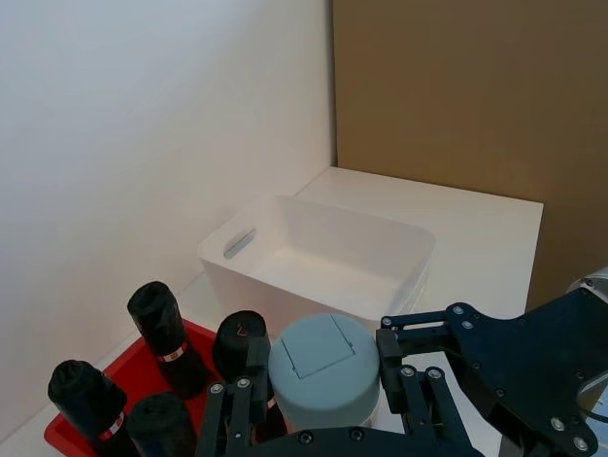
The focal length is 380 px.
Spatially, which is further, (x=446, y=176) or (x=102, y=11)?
(x=446, y=176)

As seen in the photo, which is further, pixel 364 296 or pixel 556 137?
pixel 556 137

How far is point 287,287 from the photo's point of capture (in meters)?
0.629

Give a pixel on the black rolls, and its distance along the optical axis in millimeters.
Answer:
[160, 322], 381 millimeters

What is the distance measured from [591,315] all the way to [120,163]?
1.670 feet

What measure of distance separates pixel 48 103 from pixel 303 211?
0.373 meters

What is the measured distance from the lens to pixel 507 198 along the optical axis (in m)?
0.801

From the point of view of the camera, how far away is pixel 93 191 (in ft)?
1.553

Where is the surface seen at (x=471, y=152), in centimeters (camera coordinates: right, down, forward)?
(35.3, -16.1, 79.9)

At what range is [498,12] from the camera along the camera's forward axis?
2.170 feet

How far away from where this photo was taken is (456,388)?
46.2 centimetres

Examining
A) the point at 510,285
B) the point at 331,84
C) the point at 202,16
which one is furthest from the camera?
the point at 331,84

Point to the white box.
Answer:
(287,205)

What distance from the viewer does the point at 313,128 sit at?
0.890 metres

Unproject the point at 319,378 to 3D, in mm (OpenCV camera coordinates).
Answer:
(6, 65, 166)

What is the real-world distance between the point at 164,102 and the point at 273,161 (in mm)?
289

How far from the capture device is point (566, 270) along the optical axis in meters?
0.815

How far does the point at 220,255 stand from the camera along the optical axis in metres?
0.583

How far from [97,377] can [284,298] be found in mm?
208
